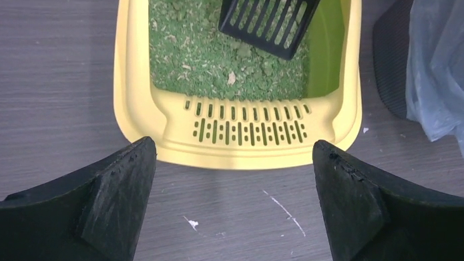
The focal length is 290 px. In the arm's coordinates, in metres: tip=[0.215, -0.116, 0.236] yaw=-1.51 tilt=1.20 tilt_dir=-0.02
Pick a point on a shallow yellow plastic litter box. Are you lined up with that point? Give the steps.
Shallow yellow plastic litter box: pixel (223, 134)
Where the gripper would land, going straight down: (197, 181)
Error right in the picture ~ 0.016 m
Error up in the picture ~ 0.039 m
Picture right, in the arm's axes = (cos(yaw), sin(yaw)) = (cos(-1.51), sin(-1.51)) = (0.061, -0.998)
Picture up, in the arm's axes = (-sin(yaw), cos(yaw)) = (0.998, 0.061)
Move = error right * picture right + error up * picture up = 0.016 * (0.061, -0.998) + 0.039 * (0.998, 0.061) = (0.040, -0.014) m
New position = tip + move = (0.215, -0.116) + (0.040, -0.014) = (0.255, -0.130) m
Distance to move = sqrt(0.040**2 + (-0.014)**2) = 0.042 m
Lined up (within 0.02 m)? 0.042 >= 0.02, so no
